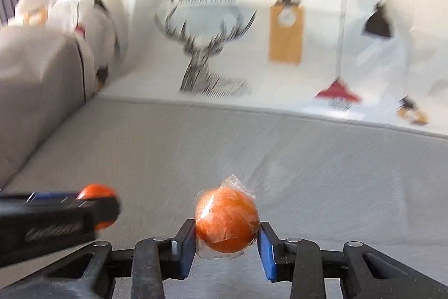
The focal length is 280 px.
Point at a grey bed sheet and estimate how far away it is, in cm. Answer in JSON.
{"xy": [437, 203], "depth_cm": 27.4}
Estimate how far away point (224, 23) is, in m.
0.47
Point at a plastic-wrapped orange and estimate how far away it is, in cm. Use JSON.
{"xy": [227, 217], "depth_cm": 12.6}
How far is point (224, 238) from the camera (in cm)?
12.5
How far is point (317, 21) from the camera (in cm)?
42.2
